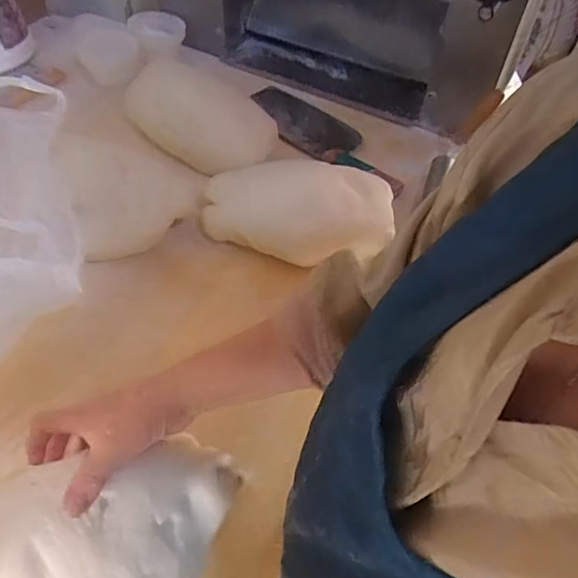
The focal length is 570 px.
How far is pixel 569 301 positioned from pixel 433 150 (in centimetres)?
67.4

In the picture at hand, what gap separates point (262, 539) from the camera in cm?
51.2

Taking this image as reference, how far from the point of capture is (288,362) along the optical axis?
1.503 ft

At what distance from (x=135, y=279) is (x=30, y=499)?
0.294m

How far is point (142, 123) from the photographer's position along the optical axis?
80.1 cm

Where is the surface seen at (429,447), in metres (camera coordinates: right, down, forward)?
(0.058, 0.066, 0.239)

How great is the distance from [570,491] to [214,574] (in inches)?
15.08

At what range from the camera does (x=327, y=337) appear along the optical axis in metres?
0.432

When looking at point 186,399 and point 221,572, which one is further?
point 221,572

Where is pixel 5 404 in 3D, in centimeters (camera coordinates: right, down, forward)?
(-28.0, 11.5, 55.4)

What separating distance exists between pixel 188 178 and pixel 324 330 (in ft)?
1.202

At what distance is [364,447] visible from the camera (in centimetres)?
26.6

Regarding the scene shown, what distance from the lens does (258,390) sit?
46.6 centimetres

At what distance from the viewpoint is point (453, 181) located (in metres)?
0.313

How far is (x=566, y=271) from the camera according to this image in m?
0.213

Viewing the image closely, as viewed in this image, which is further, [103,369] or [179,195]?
[179,195]

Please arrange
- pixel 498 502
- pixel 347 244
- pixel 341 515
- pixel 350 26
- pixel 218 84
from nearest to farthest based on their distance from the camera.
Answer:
pixel 498 502, pixel 341 515, pixel 347 244, pixel 350 26, pixel 218 84

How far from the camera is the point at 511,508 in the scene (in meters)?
0.206

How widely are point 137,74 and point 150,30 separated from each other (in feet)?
0.385

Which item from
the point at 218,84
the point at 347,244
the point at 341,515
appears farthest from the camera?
the point at 218,84

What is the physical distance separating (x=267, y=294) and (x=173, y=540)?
283 millimetres

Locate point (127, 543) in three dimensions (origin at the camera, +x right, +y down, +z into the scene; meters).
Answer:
(-0.118, 0.186, 0.414)

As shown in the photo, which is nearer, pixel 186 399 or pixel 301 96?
pixel 186 399
